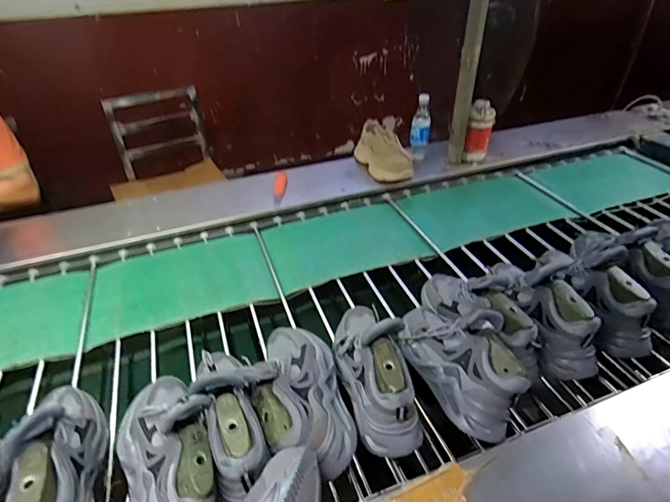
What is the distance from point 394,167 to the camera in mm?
1361

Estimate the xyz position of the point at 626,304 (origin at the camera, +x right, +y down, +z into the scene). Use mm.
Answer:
(545, 100, 803)

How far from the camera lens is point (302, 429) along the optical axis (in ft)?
2.074

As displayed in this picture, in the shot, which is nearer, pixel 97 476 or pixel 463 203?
pixel 97 476

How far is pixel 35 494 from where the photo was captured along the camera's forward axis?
0.516 meters

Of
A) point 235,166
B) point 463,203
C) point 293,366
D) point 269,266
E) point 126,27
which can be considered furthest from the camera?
point 235,166

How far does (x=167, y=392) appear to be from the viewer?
0.708 meters

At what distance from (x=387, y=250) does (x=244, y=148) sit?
1.816m

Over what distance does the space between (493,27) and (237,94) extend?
1432mm

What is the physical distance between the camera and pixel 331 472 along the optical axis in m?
0.627

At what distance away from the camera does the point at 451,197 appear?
137.0 cm

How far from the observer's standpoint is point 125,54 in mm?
2342

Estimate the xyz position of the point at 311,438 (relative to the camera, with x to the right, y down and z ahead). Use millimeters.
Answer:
(-34, 274, 628)

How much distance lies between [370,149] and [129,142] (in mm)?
1593

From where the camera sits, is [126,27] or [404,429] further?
[126,27]

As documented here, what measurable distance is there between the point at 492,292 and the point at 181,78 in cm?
229.8

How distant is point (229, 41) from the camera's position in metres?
2.354

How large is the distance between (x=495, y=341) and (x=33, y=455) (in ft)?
2.237

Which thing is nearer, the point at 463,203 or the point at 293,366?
the point at 293,366

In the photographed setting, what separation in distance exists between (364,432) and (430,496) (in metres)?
0.138

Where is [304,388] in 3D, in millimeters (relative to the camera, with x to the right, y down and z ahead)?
(-51, 225, 701)

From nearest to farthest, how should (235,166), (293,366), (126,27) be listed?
1. (293,366)
2. (126,27)
3. (235,166)

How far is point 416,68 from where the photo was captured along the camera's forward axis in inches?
106.74
